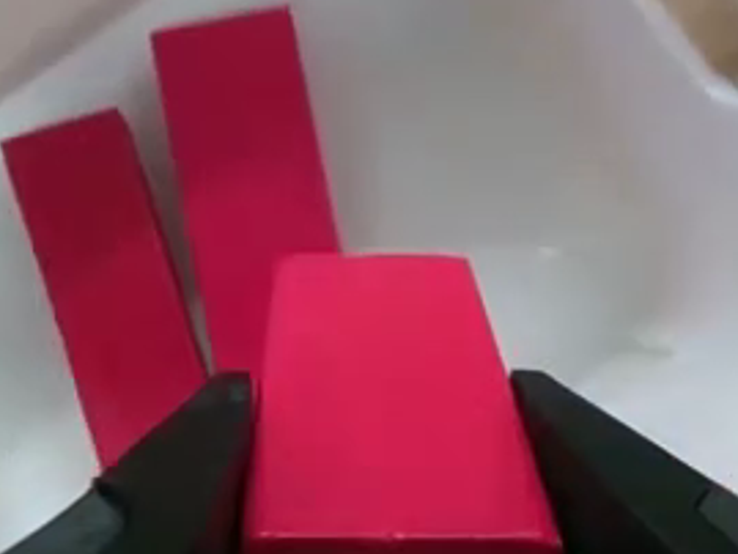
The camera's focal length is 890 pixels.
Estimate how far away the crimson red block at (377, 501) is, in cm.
8.4
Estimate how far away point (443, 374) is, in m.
0.101
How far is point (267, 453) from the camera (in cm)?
8.8
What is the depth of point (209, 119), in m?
0.178
